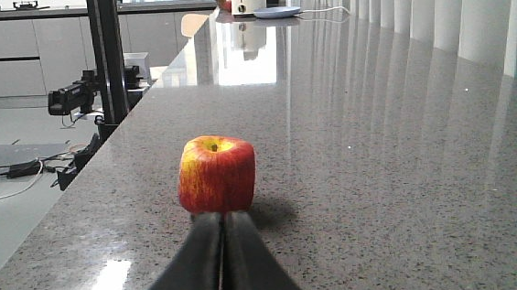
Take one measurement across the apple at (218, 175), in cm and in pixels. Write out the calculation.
Actual size ≈ 6.1 cm
Endpoints: (179, 175), (255, 175)
Size in pixels = 255 − 179 = 76 px
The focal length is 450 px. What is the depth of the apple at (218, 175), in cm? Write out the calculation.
Distance from the camera = focal length × actual size / size in pixels = 450 × 6.1 / 76 = 36.1 cm
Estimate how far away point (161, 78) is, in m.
0.994
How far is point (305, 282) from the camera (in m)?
0.298
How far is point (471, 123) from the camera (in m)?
0.582
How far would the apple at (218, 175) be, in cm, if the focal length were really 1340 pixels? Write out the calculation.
Distance from the camera = focal length × actual size / size in pixels = 1340 × 6.1 / 76 = 107.6 cm
